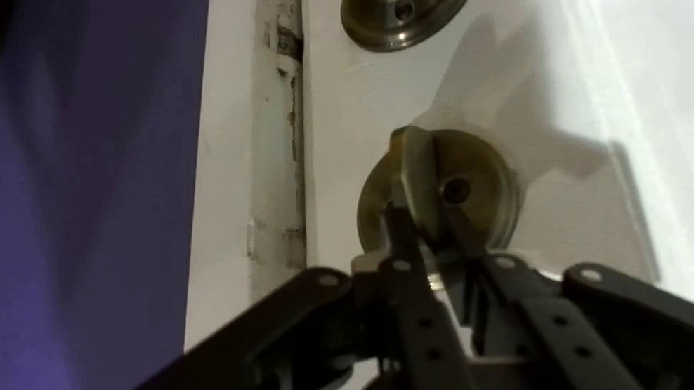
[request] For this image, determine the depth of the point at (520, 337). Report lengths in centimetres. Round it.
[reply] around 10 cm
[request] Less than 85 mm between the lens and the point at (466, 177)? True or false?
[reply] false
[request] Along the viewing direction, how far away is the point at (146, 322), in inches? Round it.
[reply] around 11 in
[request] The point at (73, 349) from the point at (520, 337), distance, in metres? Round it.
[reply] around 0.28 m
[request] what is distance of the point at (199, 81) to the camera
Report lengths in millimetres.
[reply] around 316 mm
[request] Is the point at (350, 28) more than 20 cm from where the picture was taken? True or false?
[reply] true
